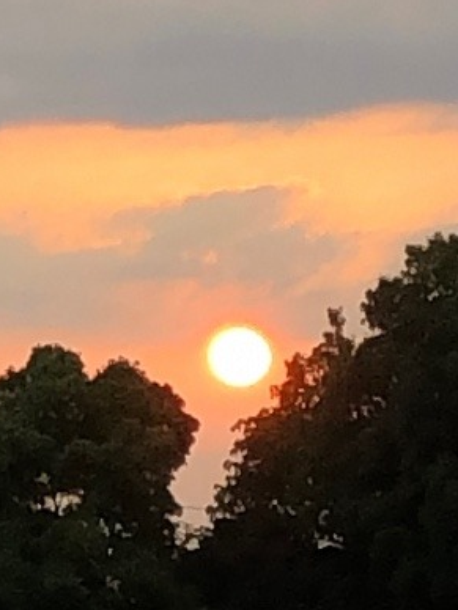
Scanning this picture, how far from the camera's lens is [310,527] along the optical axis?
236 ft

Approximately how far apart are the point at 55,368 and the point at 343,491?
1063 centimetres

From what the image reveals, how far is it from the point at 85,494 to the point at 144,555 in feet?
14.0

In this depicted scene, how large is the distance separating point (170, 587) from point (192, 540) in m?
5.35

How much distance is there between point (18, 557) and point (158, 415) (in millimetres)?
9245

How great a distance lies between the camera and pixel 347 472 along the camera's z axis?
6969 cm

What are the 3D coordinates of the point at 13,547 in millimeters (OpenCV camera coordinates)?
(-5324, 6001, 68474)

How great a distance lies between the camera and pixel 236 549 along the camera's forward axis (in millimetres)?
71739

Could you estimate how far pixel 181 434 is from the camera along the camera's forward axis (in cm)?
7571

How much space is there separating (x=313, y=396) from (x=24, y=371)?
8284 mm

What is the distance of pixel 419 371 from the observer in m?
67.8

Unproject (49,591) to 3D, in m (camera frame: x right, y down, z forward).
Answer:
(-4.16, 6.66, 64.36)

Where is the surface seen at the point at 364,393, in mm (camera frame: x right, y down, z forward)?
(3506, 2303, 71545)

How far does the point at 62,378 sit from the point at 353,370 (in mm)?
8738

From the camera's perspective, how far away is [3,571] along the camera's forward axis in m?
64.7

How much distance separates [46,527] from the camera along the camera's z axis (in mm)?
72967

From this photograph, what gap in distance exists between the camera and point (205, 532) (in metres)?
73.5

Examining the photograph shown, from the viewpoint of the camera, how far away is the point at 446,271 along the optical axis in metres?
72.7
